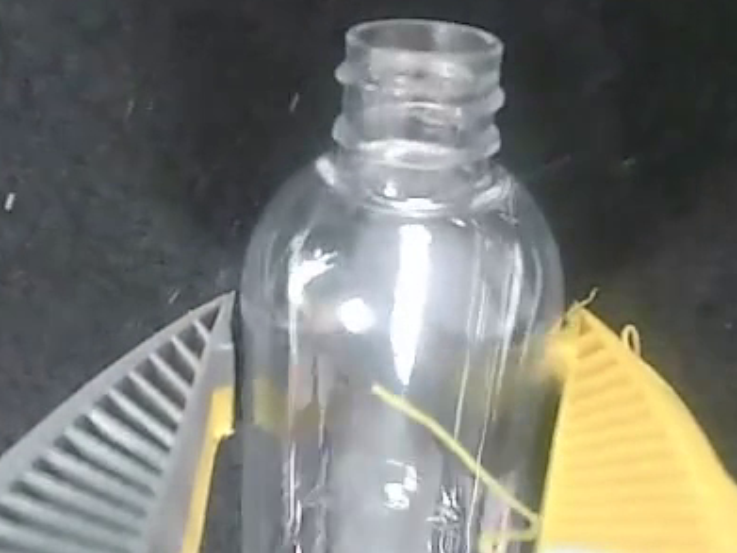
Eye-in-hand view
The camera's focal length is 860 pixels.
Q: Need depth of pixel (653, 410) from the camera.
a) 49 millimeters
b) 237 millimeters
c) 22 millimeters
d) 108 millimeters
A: d
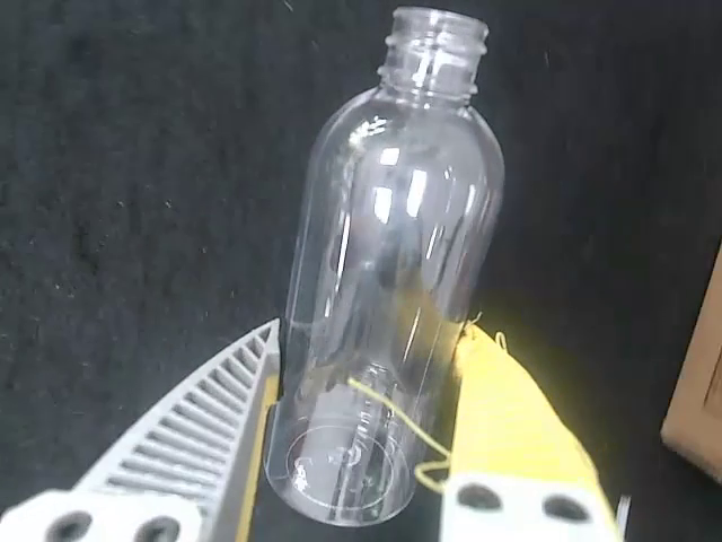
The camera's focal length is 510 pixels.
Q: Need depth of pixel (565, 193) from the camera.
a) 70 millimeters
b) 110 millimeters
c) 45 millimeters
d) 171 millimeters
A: d
